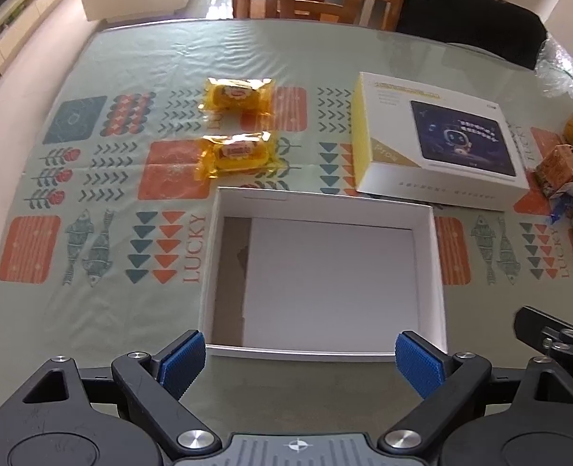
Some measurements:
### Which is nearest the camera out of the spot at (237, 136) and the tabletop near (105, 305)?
the tabletop near (105, 305)

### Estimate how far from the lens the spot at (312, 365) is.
~37.1 centimetres

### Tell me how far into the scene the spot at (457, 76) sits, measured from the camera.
~61.9 centimetres

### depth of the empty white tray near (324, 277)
~40.6 centimetres

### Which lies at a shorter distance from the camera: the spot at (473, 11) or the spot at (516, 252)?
the spot at (516, 252)

